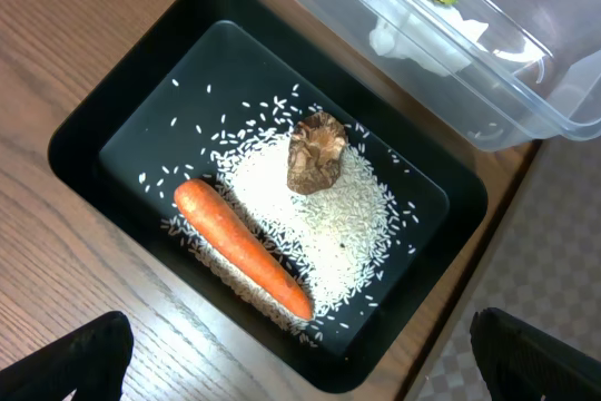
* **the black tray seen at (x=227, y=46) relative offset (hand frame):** 2 inches to the left, then 2 inches up, then 10 inches forward
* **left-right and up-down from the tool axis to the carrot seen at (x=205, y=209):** 3 inches to the left, then 2 inches down
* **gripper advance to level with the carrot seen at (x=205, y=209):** 6 inches
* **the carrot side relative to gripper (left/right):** left
